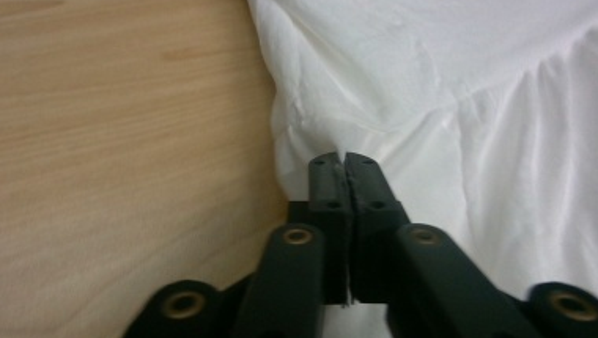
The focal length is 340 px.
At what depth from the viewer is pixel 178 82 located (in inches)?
6.79

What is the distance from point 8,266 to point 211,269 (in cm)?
6.7

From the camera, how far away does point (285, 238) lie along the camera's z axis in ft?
0.241

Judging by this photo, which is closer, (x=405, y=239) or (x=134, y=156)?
(x=405, y=239)

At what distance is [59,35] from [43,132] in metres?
0.061

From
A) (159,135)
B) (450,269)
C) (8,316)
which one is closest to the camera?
(450,269)

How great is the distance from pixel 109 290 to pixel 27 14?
0.501 feet

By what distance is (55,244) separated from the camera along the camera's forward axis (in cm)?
12.4

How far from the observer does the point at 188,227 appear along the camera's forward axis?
0.136 meters

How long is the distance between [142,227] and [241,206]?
0.127 feet

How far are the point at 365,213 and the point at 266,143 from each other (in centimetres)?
9.2

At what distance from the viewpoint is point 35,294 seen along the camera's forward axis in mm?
116

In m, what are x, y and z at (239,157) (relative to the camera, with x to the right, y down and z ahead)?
(-0.027, -0.005, 0.157)

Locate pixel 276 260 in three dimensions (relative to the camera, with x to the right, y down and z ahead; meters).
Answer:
(-0.004, 0.018, 0.067)

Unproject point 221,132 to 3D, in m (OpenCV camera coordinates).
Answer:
(-0.036, -0.017, 0.162)

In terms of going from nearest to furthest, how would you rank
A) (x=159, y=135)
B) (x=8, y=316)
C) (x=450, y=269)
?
(x=450, y=269) < (x=8, y=316) < (x=159, y=135)

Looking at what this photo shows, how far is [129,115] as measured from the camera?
0.157 metres

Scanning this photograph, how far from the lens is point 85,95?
0.159 meters

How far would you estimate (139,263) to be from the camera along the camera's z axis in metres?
0.126

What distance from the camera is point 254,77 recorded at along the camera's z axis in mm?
183

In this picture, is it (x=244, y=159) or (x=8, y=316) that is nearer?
(x=8, y=316)

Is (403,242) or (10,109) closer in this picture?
(403,242)

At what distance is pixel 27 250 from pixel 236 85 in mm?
111
